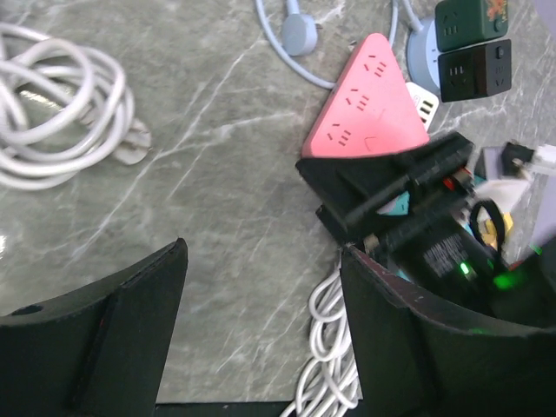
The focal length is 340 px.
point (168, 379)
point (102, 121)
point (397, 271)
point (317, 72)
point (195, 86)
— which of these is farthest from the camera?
point (317, 72)

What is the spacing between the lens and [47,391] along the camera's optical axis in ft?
0.208

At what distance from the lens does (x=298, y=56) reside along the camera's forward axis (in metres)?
0.331

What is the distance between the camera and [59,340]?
63 millimetres

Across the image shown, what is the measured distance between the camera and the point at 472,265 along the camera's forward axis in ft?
0.743

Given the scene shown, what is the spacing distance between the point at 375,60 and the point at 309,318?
0.976 ft

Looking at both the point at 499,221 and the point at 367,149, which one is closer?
the point at 499,221

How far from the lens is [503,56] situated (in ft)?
1.303

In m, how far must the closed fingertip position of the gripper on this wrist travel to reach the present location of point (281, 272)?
0.230

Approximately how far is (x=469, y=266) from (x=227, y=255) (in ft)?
0.686

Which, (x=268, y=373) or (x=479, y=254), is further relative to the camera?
(x=268, y=373)

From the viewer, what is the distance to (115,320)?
85mm

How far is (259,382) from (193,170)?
244 millimetres

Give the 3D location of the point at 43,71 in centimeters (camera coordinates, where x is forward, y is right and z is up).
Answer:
(23.4, -16.2, 9.7)

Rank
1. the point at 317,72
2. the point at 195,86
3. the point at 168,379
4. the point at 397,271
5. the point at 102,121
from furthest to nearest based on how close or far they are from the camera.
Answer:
the point at 317,72
the point at 168,379
the point at 195,86
the point at 397,271
the point at 102,121

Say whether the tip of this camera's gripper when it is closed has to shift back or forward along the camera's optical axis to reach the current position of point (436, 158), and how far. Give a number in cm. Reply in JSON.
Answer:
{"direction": "forward", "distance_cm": 7.8}

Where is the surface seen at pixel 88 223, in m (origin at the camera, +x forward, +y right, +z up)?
(0.267, -0.149, -0.010)

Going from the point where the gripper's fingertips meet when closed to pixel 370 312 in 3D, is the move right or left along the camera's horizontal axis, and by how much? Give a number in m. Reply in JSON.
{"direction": "right", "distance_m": 0.034}

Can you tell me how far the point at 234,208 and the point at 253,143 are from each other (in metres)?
0.066

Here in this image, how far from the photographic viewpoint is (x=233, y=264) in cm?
34.1

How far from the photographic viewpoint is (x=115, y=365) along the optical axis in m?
0.085

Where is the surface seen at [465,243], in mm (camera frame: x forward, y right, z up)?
(236, 132, -23)

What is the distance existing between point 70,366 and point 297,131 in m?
0.322

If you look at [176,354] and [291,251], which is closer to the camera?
[176,354]

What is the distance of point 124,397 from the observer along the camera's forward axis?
0.091 metres

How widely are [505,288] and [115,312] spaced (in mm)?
196

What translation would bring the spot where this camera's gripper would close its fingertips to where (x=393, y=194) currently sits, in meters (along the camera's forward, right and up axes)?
(0.081, 0.085, 0.029)
